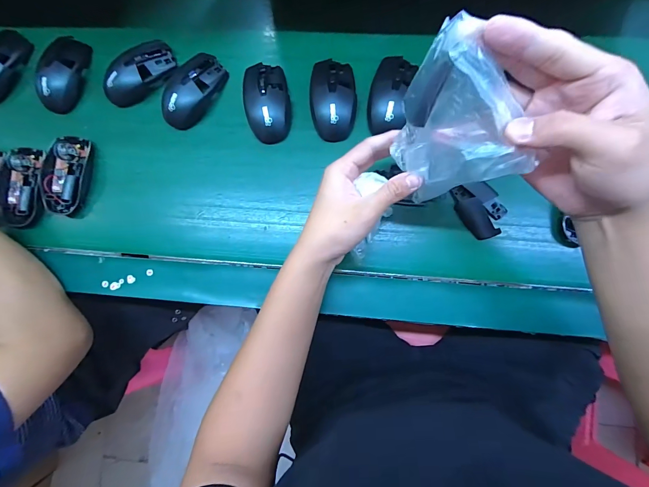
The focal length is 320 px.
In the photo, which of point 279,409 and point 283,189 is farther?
point 283,189

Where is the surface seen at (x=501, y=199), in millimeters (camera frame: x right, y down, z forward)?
(210, -52, 378)

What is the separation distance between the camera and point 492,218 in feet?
1.252

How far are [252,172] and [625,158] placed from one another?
1.163ft

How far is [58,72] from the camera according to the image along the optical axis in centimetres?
41.4

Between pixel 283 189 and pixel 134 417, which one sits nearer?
pixel 283 189

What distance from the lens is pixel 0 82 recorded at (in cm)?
43.4

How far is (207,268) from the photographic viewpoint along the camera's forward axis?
40.9 centimetres

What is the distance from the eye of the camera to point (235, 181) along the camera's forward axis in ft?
1.366

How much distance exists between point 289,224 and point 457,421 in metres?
0.274

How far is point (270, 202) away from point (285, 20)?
9.92 inches

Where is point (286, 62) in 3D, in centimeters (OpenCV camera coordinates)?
(-5.0, -24.1, 42.3)

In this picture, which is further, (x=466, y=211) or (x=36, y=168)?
(x=36, y=168)

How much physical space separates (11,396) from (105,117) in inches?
13.69

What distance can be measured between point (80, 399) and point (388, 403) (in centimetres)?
51.4

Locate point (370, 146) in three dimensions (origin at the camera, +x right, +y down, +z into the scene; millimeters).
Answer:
(45, -94, 309)

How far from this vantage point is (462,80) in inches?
7.84

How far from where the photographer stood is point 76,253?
1.373 ft

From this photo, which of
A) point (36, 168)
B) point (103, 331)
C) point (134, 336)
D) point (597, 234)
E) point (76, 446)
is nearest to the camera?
point (597, 234)

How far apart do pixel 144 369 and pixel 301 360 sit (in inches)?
42.51

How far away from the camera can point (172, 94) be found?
39.5 centimetres

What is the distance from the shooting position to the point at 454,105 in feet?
0.704

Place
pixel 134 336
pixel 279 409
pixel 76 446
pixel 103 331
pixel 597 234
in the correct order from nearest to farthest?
1. pixel 597 234
2. pixel 279 409
3. pixel 103 331
4. pixel 134 336
5. pixel 76 446
